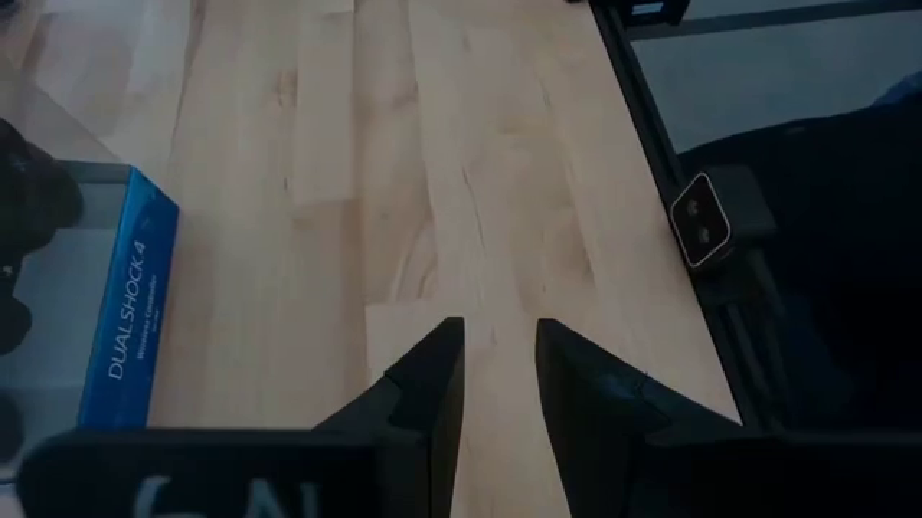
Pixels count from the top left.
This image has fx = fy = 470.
### How much more must the gripper move forward for its fingers to be level with the blue controller box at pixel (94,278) (centimeters)?
12.8 cm

